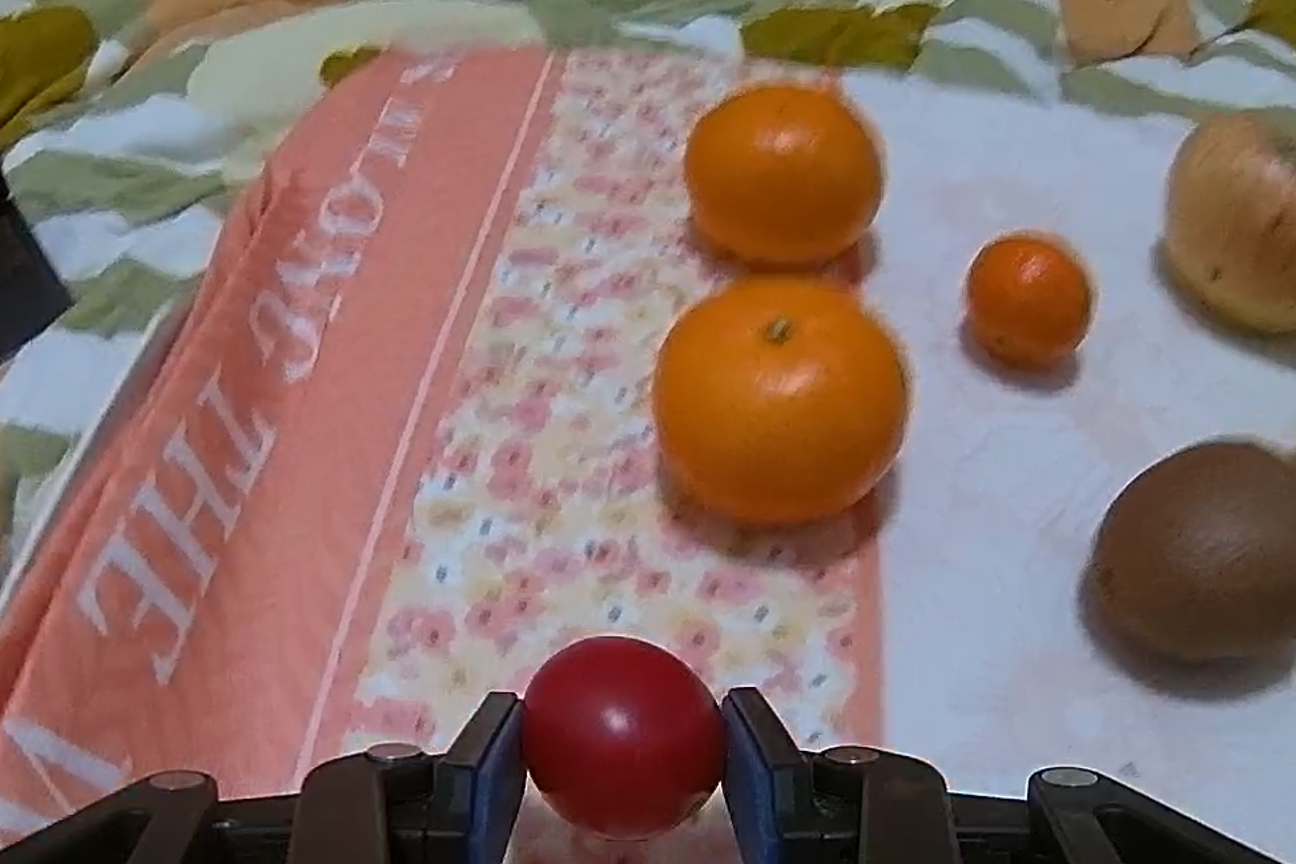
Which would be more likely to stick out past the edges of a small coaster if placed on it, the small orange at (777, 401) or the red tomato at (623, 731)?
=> the small orange
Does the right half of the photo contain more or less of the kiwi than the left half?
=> more
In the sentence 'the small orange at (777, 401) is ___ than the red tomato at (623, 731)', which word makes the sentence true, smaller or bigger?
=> bigger
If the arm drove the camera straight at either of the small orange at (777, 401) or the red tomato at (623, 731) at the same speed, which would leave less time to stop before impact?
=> the red tomato
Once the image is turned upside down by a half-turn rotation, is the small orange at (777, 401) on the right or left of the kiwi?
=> right
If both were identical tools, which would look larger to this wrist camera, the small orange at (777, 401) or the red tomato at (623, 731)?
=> the red tomato
